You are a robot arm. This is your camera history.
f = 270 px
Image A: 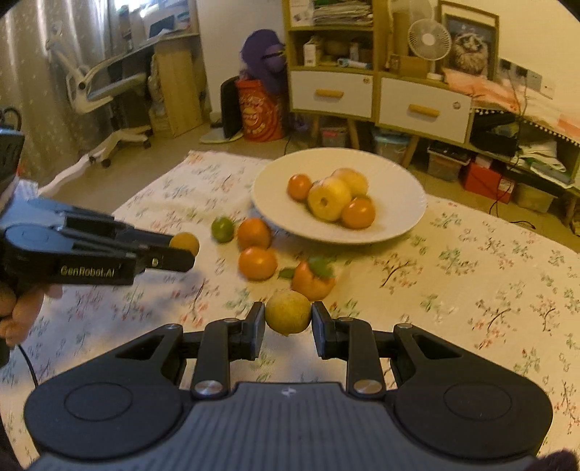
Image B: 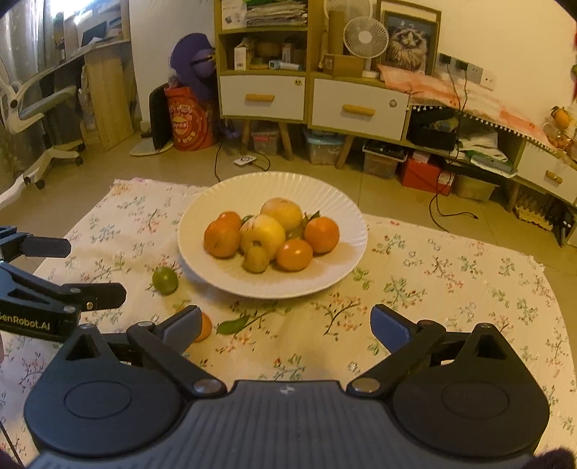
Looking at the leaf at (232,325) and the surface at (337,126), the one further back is the surface at (337,126).
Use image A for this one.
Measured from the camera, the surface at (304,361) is 8.0 inches away.
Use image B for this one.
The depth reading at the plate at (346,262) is 10.3 inches.
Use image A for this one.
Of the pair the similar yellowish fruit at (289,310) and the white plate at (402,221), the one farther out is the white plate.
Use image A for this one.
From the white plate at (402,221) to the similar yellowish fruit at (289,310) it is 7.8 inches.
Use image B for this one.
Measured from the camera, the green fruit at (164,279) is 10.3 inches away.
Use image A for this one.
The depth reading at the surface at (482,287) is 9.1 inches.
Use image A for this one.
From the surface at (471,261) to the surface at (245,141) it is 53.7 inches.
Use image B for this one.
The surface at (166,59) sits 46.0 inches from the camera.
